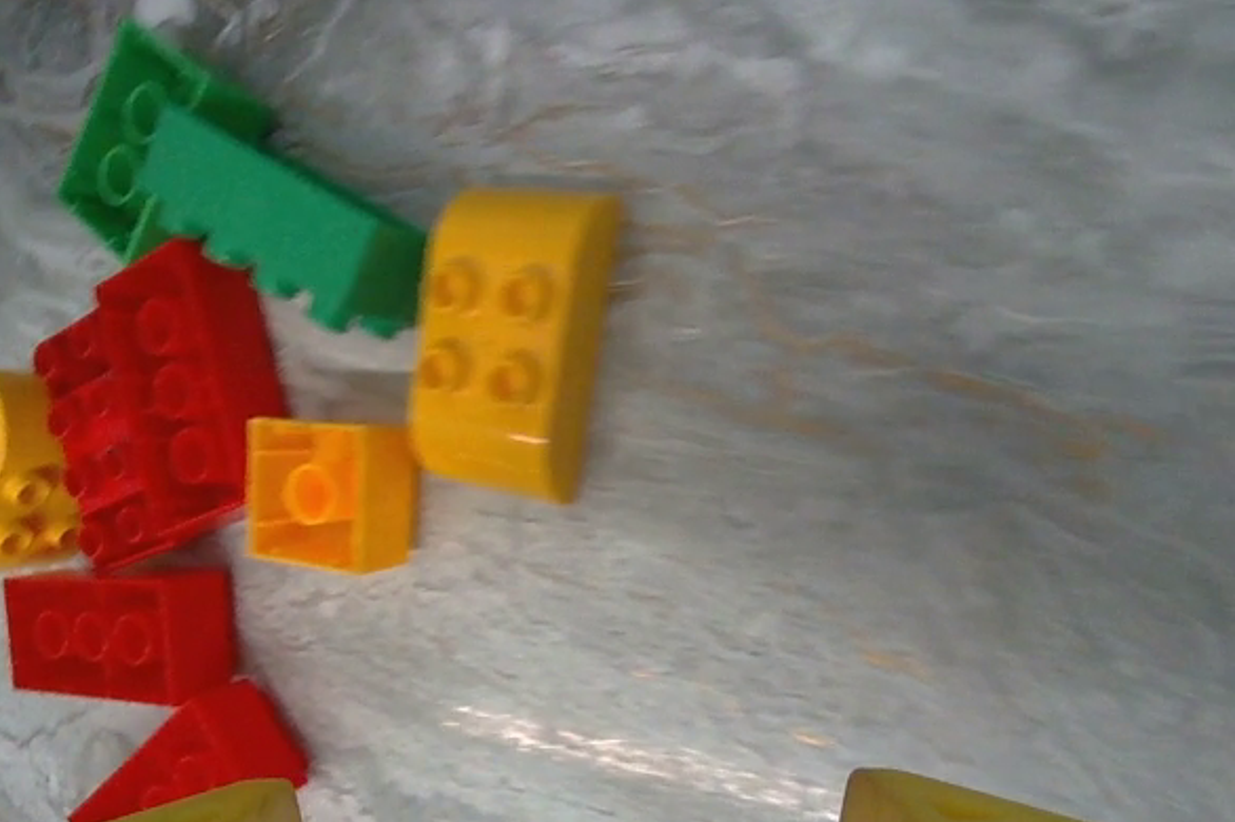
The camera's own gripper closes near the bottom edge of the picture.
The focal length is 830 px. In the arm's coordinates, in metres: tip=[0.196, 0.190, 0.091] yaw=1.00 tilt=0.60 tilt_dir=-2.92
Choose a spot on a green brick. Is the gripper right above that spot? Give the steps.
Green brick: at (150, 76)
Spot straight below the gripper: (743, 669)
Gap right in the picture ≈ -0.130 m
Gap up in the picture ≈ 0.134 m
Picture right, in the arm's axes = (cos(yaw), sin(yaw)) = (cos(1.00), sin(1.00)) = (0.540, 0.841)
Picture up, in the arm's axes = (-sin(yaw), cos(yaw)) = (-0.841, 0.540)
Move = gap right * picture right + gap up * picture up = -0.130 * (0.540, 0.841) + 0.134 * (-0.841, 0.540) = (-0.183, -0.037) m
Target = tip + move = (0.196, 0.190) + (-0.183, -0.037) = (0.013, 0.153) m
Distance to move = sqrt((-0.183)^2 + (-0.037)^2) = 0.187 m
Lined up (within 0.02 m)? 0.187 >= 0.02, so no
